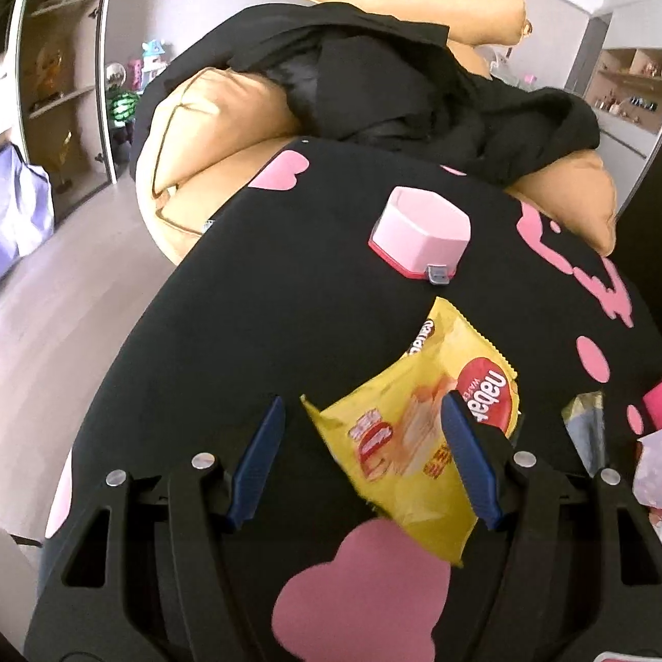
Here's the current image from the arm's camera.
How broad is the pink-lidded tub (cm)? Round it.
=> roughly 6 cm
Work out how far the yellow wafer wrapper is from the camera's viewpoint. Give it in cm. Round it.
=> roughly 12 cm
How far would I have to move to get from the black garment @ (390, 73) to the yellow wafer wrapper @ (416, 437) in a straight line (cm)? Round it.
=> roughly 42 cm
